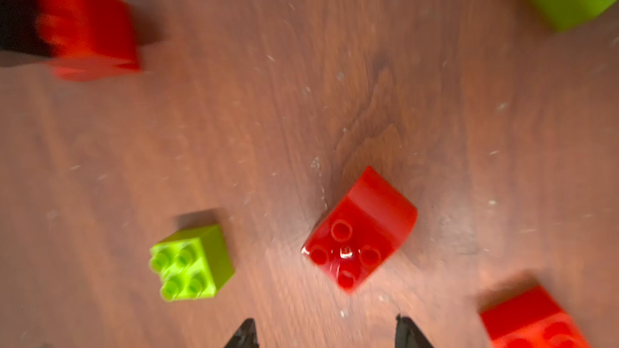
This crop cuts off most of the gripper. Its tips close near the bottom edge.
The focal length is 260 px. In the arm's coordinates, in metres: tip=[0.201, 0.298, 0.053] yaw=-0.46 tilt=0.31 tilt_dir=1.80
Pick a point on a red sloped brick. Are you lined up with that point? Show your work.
Red sloped brick: at (358, 232)
Spot straight below the gripper: (341, 293)
Gap right in the picture ≈ 0.006 m
Gap up in the picture ≈ 0.028 m
Picture right, in the arm's axes = (cos(yaw), sin(yaw)) = (cos(-0.46), sin(-0.46)) = (0.896, -0.444)
Picture up, in the arm's axes = (-sin(yaw), cos(yaw)) = (0.444, 0.896)
Move = gap right × picture right + gap up × picture up = 0.006 × (0.896, -0.444) + 0.028 × (0.444, 0.896) = (0.018, 0.022) m
New position = tip + move = (0.201, 0.298) + (0.018, 0.022) = (0.219, 0.320) m
Length of the move = √(0.018² + 0.022²) = 0.028 m
Lined up (within 0.02 m)? 0.028 ≥ 0.02, so no
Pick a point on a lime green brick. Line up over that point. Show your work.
Lime green brick: at (191, 261)
Spot straight below the gripper: (341, 293)
Gap right in the picture ≈ -0.081 m
Gap up in the picture ≈ 0.003 m
Picture right, in the arm's axes = (cos(yaw), sin(yaw)) = (cos(-0.46), sin(-0.46)) = (0.896, -0.444)
Picture up, in the arm's axes = (-sin(yaw), cos(yaw)) = (0.444, 0.896)
Move = gap right × picture right + gap up × picture up = -0.081 × (0.896, -0.444) + 0.003 × (0.444, 0.896) = (-0.071, 0.039) m
New position = tip + move = (0.201, 0.298) + (-0.071, 0.039) = (0.130, 0.337) m
Length of the move = √((-0.071)² + 0.039²) = 0.081 m
Lined up before the move (within 0.02 m)? 0.081 ≥ 0.02, so no
